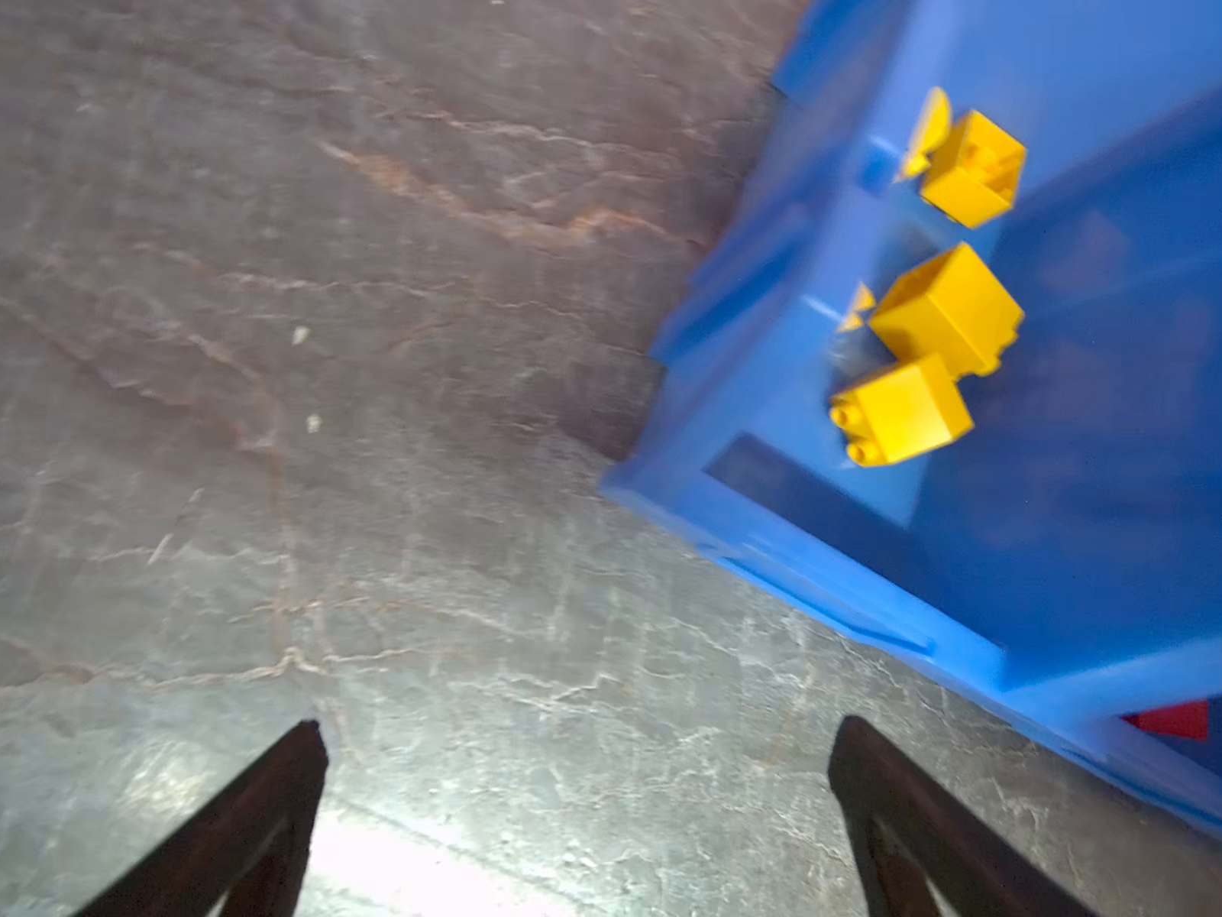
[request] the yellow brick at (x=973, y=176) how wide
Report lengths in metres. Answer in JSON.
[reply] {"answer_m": 0.039}
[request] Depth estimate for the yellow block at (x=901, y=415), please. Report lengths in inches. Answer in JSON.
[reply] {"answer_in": 8.0}
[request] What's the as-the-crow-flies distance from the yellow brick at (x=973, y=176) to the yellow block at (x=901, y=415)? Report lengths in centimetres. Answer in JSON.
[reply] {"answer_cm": 11.6}
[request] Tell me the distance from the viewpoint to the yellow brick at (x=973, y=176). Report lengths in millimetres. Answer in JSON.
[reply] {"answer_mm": 231}
